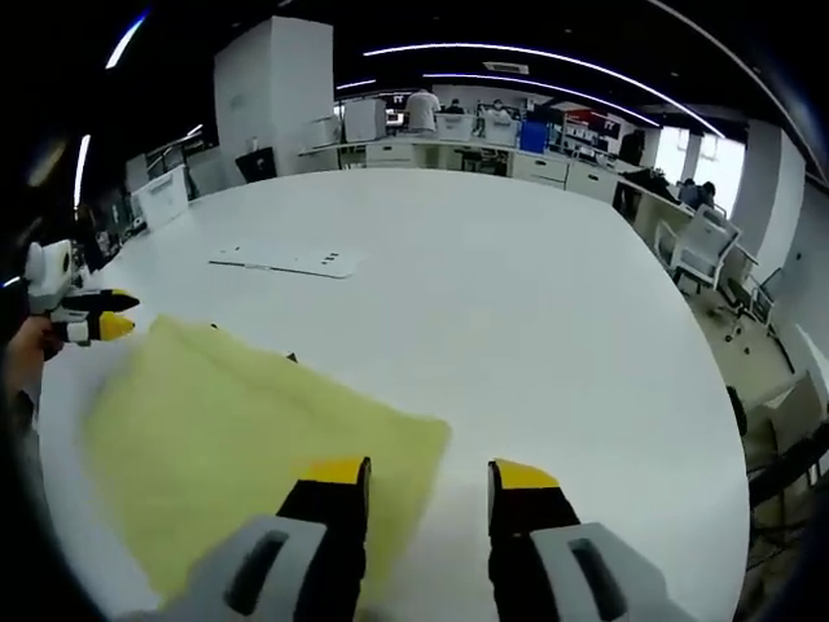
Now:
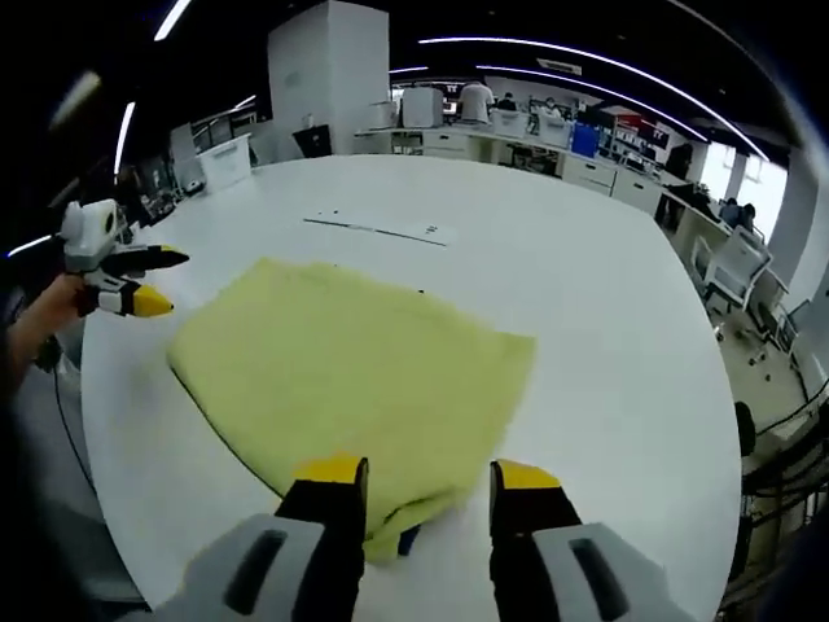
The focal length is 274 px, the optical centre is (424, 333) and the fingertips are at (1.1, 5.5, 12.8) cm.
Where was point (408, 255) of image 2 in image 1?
[302, 294]
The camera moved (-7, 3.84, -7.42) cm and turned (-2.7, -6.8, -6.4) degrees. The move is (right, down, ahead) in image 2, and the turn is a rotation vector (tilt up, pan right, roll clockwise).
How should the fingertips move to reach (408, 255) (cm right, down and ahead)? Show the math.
In image 1: (302, 294)
Lens distortion: too large to triangulate
Depth by eye ≈ 34.2 cm
Right of the camera ≈ -2.1 cm
Down from the camera ≈ -9.9 cm
From the fingertips = (right, down, depth) - fingertips = (-2.1, -9.9, 34.2) - (1.1, 5.5, 12.8) = (-3.2, -15.4, 21.4) cm
If I closed now, would that point be between the fingertips? no
